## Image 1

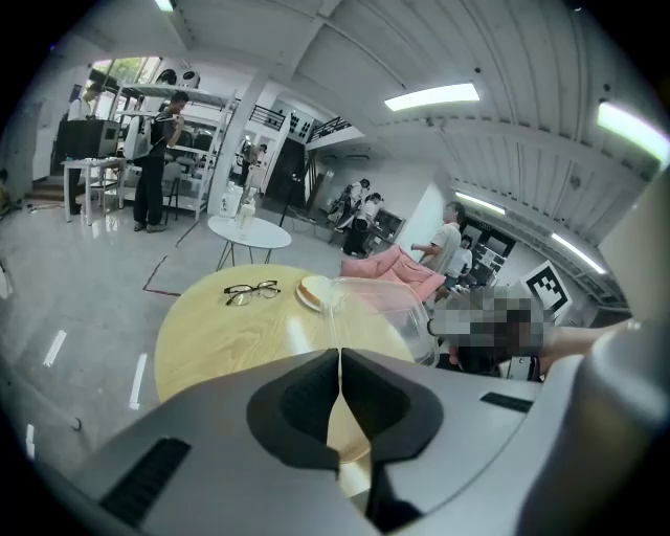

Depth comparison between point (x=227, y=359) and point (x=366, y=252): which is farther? point (x=366, y=252)
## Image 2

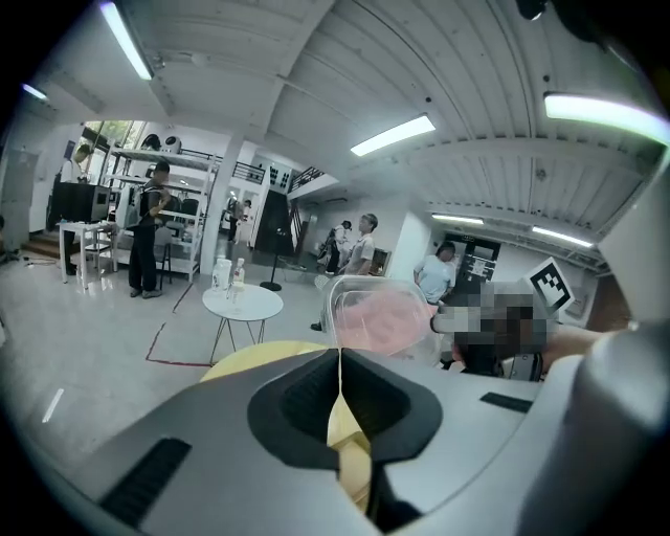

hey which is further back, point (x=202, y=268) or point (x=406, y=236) point (x=406, y=236)
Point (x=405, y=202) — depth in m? 3.39
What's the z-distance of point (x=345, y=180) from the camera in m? 3.41
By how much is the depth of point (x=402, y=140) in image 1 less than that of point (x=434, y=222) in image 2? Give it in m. 1.56
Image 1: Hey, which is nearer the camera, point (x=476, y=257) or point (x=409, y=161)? point (x=409, y=161)
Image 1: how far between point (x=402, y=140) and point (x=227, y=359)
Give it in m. 3.97
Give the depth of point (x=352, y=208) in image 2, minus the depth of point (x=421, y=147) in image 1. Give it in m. 2.04
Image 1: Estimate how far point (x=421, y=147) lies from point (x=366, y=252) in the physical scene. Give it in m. 2.64
